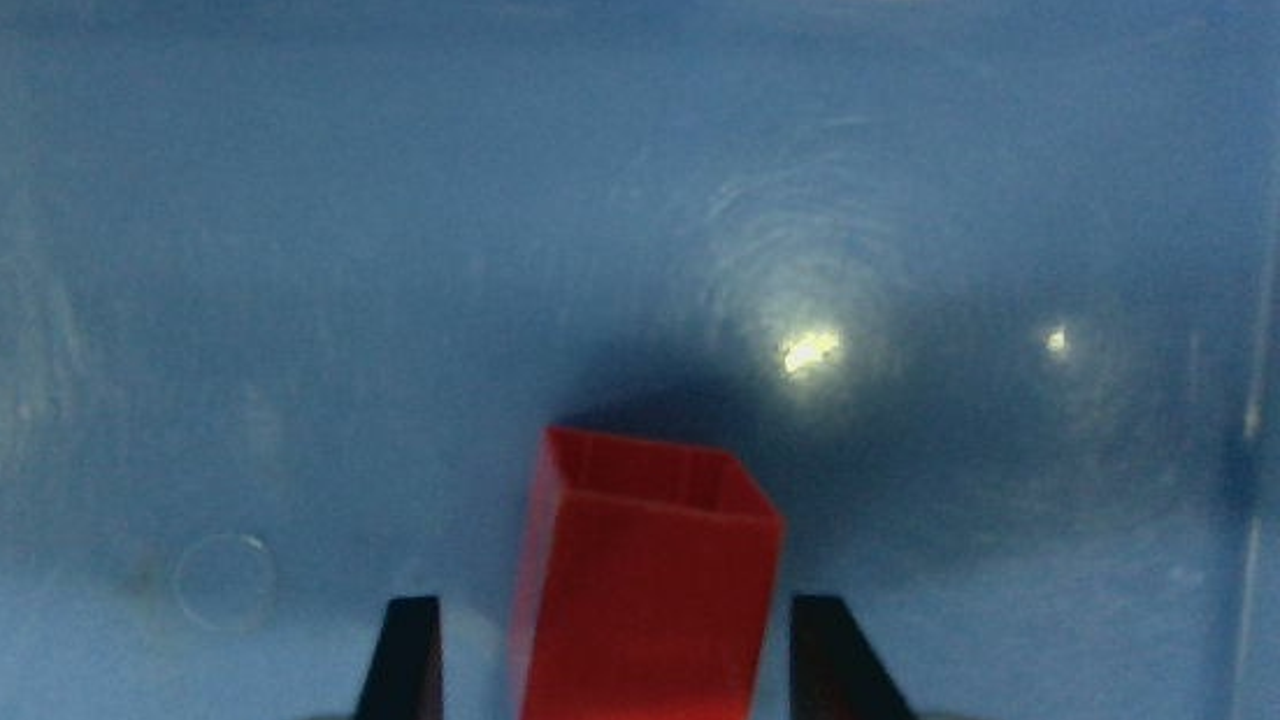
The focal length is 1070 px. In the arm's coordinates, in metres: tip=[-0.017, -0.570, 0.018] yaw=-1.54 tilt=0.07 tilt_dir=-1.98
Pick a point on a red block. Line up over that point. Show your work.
Red block: at (653, 535)
Where the gripper would land: (626, 644)
Gap right in the image ≈ 0.002 m
Gap up in the image ≈ 0.023 m
Image right, in the arm's axes = (cos(yaw), sin(yaw)) = (cos(-1.54), sin(-1.54)) = (0.031, -1.000)
Image up, in the arm's axes = (-sin(yaw), cos(yaw)) = (1.000, 0.031)
Move = gap right × image right + gap up × image up = 0.002 × (0.031, -1.000) + 0.023 × (1.000, 0.031) = (0.023, -0.001) m
Goal = tip + move = (-0.017, -0.570) + (0.023, -0.001) = (0.006, -0.571) m
Distance to move = √(0.023² + (-0.001)²) = 0.023 m
Lined up before the move (within 0.02 m)? 0.023 ≥ 0.02, so no
